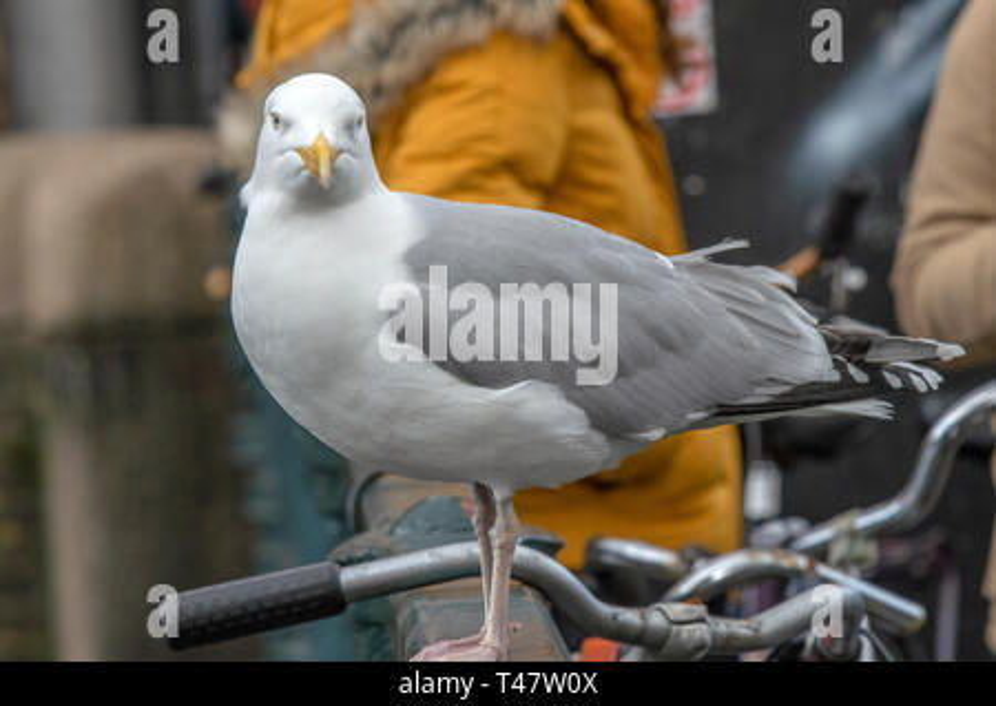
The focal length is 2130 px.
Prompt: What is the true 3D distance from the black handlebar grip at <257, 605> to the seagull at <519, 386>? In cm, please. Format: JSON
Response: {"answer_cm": 24.5}

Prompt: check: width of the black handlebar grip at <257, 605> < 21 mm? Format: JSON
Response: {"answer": false}

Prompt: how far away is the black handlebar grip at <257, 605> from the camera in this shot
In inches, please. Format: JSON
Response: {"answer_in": 52.5}

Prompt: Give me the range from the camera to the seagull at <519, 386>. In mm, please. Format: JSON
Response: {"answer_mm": 1213}

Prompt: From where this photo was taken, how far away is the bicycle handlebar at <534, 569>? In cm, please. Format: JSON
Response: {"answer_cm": 143.4}

